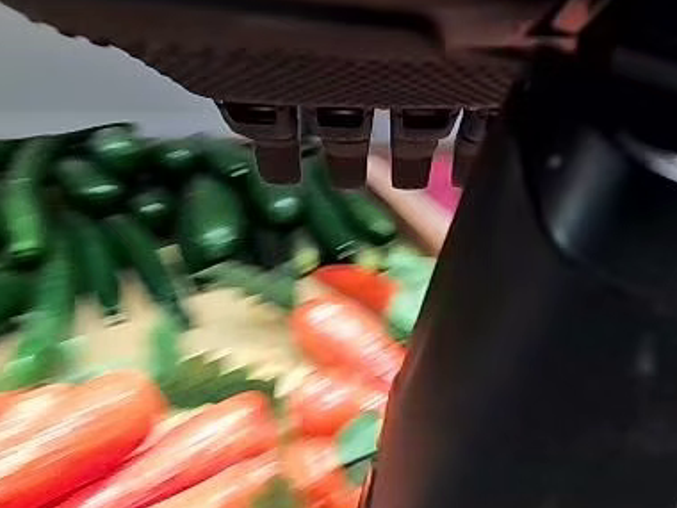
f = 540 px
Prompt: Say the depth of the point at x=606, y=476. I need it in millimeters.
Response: About 60 millimeters.

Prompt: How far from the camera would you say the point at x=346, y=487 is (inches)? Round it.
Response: About 9 inches.

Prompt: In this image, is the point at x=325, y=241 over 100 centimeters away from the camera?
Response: No.

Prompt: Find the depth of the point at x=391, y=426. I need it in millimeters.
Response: About 84 millimeters.

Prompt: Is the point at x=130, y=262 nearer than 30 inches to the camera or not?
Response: Yes.

